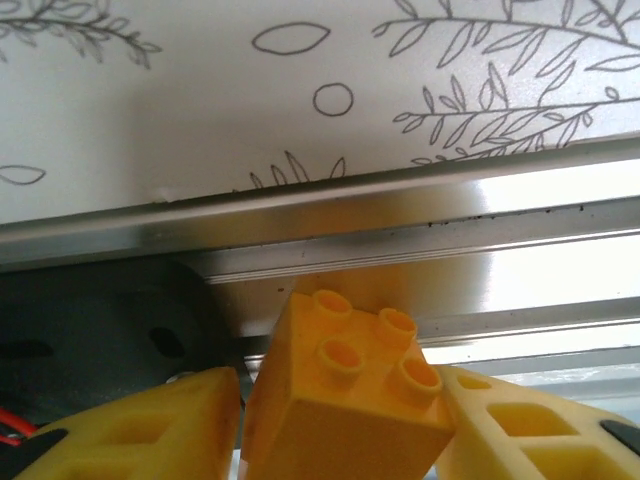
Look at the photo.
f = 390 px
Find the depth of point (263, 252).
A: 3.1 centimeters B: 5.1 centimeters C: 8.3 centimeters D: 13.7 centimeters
C
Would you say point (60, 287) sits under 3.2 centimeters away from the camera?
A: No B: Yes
A
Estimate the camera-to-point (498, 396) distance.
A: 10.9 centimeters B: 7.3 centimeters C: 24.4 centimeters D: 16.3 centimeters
B
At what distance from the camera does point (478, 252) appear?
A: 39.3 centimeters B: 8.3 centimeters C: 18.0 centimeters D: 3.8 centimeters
B
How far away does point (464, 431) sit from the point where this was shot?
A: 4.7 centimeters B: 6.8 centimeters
B
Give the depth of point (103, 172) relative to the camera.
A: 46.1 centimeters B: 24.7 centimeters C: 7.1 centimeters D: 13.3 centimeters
C
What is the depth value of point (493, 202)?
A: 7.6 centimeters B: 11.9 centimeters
A
